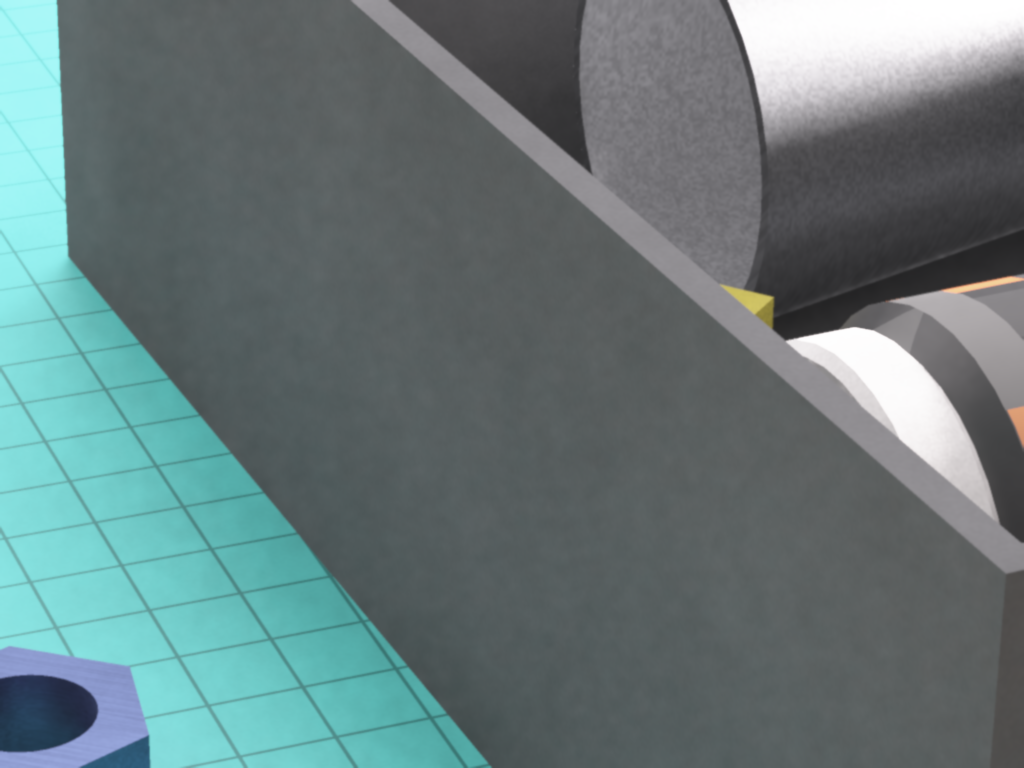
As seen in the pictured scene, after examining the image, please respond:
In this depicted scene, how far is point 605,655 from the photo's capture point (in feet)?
1.965

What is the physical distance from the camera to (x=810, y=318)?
80.7 centimetres

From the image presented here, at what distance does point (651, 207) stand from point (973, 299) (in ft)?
0.657

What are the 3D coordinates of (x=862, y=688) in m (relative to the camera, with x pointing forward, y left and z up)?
(0.518, -0.048, -0.042)

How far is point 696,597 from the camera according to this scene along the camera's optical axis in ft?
1.847

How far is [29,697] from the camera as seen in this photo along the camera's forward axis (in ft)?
2.109

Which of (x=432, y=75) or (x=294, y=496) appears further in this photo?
(x=294, y=496)

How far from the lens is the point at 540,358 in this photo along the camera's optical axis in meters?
0.601

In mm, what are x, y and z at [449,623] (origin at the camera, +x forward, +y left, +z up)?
(660, 11, -42)

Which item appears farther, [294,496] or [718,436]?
[294,496]

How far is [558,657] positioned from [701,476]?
0.241 feet

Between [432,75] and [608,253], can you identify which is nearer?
[608,253]

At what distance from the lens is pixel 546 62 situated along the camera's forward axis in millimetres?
861

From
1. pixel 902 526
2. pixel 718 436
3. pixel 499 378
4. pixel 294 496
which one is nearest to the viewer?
pixel 902 526

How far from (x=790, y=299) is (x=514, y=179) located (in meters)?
0.186

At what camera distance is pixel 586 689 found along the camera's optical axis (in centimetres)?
60.9

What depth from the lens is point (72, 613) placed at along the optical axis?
2.293 ft

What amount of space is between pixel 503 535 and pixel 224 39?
0.440 ft

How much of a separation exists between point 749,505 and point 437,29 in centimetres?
32.4

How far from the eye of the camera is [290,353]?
0.711 meters

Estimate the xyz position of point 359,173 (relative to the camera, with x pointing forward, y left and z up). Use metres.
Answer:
(0.660, 0.027, 0.037)

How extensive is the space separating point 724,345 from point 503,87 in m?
0.328

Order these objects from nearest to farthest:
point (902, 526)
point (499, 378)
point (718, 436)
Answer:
point (902, 526), point (718, 436), point (499, 378)
